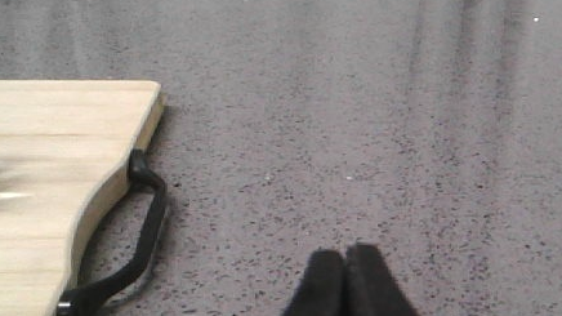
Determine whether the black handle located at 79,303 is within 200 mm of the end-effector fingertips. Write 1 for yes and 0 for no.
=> 1
